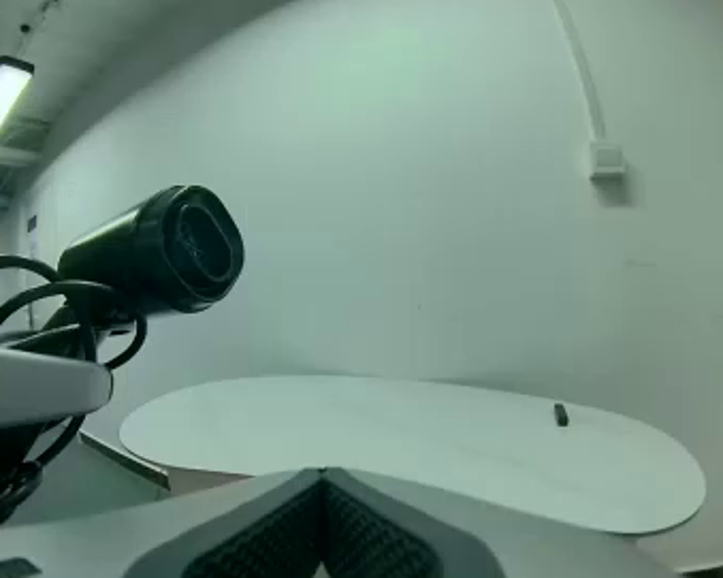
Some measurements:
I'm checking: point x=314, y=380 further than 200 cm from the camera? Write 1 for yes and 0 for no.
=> 0
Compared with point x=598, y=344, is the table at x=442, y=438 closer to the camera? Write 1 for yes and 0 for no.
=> 1
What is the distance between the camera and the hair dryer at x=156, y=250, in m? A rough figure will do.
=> 0.14 m.
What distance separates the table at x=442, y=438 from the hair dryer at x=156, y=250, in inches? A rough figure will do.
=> 23 in.
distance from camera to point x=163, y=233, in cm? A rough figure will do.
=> 14 cm.
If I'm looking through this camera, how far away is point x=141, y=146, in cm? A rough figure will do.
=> 135 cm.
